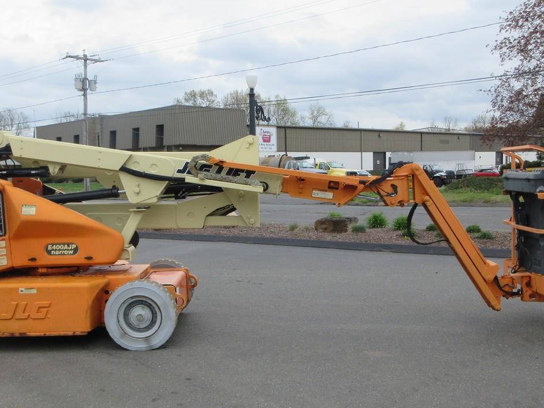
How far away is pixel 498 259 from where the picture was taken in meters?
12.0

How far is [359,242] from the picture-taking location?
13.9m

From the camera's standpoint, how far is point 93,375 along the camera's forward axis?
558 cm

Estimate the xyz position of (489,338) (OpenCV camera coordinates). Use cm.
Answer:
(228, 141, 661)

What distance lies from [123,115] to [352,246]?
174ft

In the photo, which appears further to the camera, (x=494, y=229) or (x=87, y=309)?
(x=494, y=229)

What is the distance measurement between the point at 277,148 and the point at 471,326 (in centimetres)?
5798

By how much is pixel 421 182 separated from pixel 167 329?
2992mm

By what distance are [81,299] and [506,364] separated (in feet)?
13.4

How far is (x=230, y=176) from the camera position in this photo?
22.1 feet

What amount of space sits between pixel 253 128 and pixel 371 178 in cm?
1527

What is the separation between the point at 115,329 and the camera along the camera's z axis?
20.5 ft

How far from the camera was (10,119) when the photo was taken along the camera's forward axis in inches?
3048

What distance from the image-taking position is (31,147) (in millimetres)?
6535

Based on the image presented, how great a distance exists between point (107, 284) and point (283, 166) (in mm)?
34005

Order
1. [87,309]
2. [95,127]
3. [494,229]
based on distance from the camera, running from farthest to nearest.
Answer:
[95,127]
[494,229]
[87,309]

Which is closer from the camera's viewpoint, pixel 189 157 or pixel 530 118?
pixel 189 157

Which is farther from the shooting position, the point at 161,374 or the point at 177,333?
the point at 177,333

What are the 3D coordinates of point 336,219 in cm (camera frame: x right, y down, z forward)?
(159, 39, 1580)

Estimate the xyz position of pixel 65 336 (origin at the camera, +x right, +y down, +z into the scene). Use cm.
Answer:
(-220, 140, 666)

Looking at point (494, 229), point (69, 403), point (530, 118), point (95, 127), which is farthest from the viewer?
point (95, 127)

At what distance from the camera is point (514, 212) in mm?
6833

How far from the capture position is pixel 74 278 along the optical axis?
6.39 m
